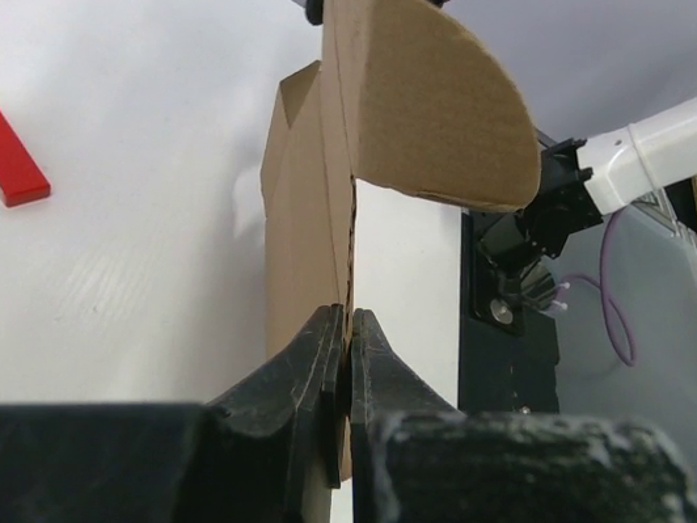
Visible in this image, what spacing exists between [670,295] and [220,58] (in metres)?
0.728

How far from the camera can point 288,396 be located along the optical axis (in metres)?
0.082

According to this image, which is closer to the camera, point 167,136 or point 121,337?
point 121,337

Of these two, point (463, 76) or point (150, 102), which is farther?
point (150, 102)

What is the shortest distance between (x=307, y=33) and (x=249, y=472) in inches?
25.73

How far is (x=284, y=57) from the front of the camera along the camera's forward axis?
58.3cm

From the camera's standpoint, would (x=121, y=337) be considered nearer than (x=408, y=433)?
No

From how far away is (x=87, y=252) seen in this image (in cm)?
36.1

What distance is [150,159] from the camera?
16.73 inches

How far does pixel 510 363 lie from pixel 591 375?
129 millimetres

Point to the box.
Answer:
(322, 190)

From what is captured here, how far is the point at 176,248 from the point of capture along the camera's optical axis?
0.398 m

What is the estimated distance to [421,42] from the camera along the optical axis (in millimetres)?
94

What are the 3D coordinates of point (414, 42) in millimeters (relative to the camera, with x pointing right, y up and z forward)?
(12, 41, 94)

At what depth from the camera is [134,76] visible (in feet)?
1.505

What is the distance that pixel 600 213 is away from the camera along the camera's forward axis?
1.550 feet

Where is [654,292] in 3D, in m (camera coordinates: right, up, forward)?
(0.460, -0.047, 0.751)

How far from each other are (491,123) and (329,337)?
5.6 centimetres
